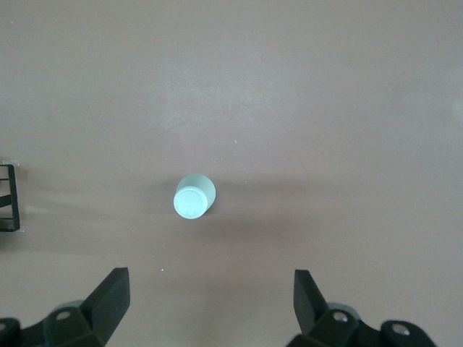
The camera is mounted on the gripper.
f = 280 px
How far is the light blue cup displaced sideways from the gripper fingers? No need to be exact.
left: 5 centimeters
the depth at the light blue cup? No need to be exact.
46 centimeters
